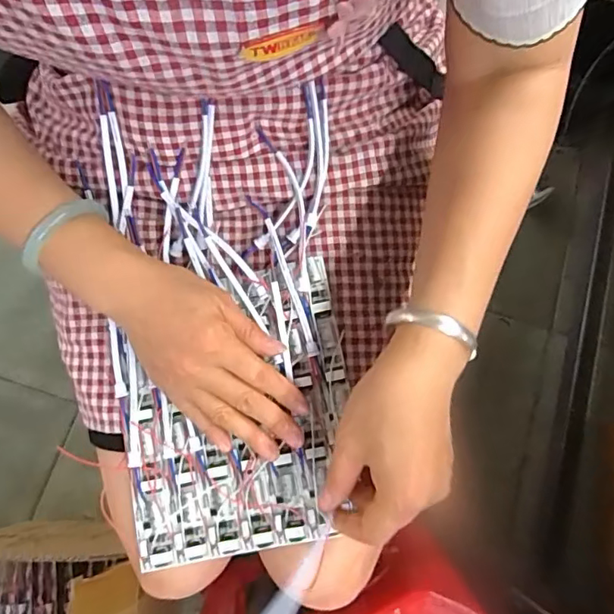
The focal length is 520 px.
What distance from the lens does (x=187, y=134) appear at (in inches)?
14.95

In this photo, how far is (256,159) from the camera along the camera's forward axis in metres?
0.406

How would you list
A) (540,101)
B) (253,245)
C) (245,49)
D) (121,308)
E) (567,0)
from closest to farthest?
1. (245,49)
2. (567,0)
3. (540,101)
4. (121,308)
5. (253,245)

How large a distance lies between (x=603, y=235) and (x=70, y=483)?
1.097 metres

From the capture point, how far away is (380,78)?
40.1 cm

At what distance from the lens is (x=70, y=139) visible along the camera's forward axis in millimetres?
416

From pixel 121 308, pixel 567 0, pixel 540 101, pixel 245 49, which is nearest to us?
pixel 245 49

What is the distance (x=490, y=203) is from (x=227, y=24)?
184mm

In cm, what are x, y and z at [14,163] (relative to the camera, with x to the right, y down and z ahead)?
(-20.4, -10.0, 36.2)

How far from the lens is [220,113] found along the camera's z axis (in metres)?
0.374

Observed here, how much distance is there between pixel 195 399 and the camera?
0.375 metres

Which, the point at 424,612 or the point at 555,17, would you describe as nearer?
the point at 555,17

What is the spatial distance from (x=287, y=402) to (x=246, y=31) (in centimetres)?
24.7

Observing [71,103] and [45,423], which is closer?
[71,103]

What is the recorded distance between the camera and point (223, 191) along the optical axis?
41.1 cm

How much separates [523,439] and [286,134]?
78.1 centimetres

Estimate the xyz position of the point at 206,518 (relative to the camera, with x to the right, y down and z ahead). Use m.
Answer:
(-0.077, 0.161, 0.398)

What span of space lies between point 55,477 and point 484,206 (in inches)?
35.97

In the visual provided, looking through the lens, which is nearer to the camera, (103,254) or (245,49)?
(245,49)

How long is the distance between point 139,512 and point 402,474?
221 millimetres

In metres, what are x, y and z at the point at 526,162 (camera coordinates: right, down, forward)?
(0.140, -0.092, 0.333)

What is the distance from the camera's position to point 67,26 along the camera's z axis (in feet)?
0.797

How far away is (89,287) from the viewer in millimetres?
366
